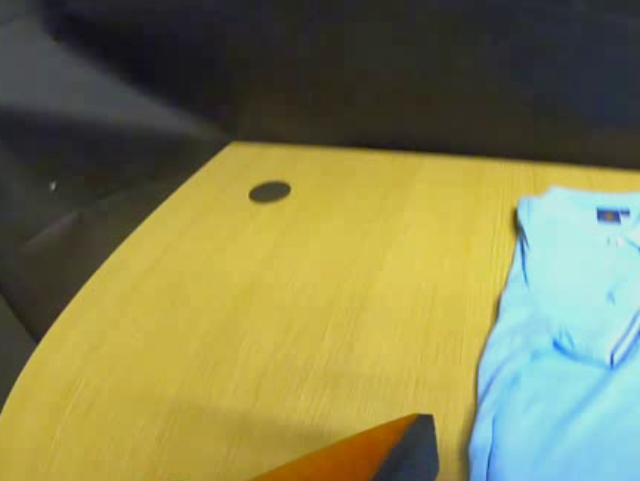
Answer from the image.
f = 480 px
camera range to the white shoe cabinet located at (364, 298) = No white shoe cabinet in view.
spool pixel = Not in this picture.
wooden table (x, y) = (247, 333)
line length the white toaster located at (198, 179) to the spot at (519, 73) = White toaster not found.
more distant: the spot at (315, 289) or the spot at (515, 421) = The spot at (315, 289).
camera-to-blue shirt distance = 26 centimeters.
